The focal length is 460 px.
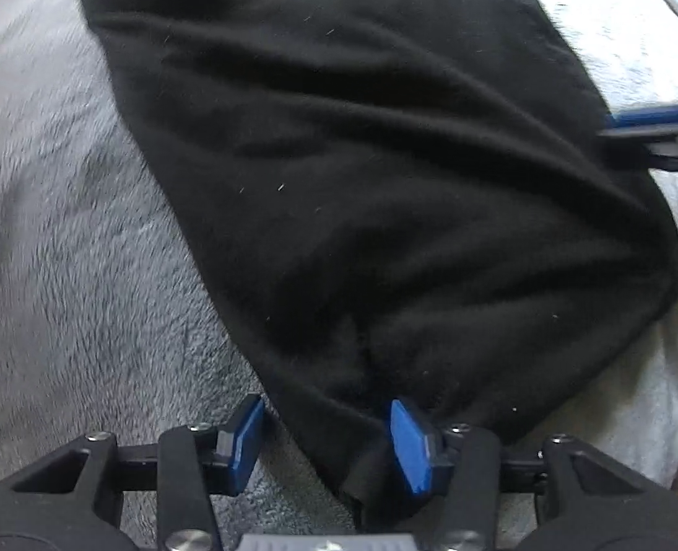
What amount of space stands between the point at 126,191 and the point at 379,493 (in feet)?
0.458

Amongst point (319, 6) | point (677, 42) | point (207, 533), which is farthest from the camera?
point (677, 42)

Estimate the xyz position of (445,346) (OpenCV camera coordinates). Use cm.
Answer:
(3.7, 2.5, 15.9)

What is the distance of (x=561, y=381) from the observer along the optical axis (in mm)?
160

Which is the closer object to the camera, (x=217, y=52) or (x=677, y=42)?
(x=217, y=52)

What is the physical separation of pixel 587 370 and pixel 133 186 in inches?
7.45

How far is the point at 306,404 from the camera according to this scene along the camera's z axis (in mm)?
143

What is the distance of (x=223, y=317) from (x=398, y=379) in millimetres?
63

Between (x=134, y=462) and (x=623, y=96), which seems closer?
(x=134, y=462)

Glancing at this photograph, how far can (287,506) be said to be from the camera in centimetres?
13.6

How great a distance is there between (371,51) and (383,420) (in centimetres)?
14.6

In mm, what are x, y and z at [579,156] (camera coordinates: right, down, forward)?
(106, -54, 182)

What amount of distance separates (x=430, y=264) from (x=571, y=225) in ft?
0.229

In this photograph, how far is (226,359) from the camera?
14.9cm

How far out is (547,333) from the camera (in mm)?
166

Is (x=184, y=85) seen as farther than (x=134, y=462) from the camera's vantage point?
Yes

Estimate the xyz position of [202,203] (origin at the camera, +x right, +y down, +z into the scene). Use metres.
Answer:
(-0.049, -0.026, 0.162)

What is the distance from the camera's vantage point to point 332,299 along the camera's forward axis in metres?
0.155

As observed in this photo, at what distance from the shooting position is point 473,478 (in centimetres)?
8.1

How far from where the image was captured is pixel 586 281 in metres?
0.174

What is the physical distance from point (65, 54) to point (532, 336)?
23.7cm

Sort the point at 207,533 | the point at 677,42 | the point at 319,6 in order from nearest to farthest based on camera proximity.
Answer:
the point at 207,533 → the point at 319,6 → the point at 677,42

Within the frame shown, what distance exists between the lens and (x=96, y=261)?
150 millimetres
